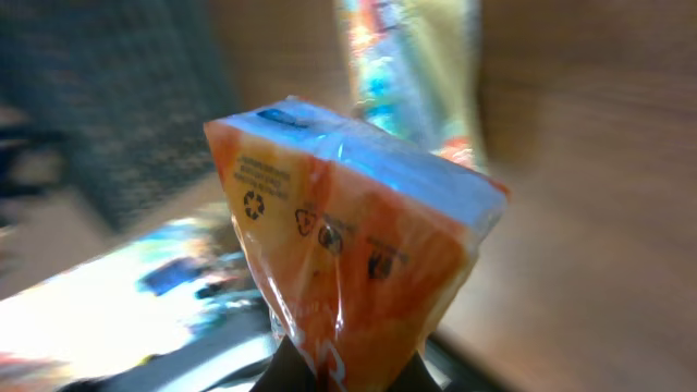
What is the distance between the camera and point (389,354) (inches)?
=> 2.5
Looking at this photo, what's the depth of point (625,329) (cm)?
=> 22.9
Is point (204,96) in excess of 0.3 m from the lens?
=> yes
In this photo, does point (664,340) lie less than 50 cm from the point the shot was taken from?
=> yes
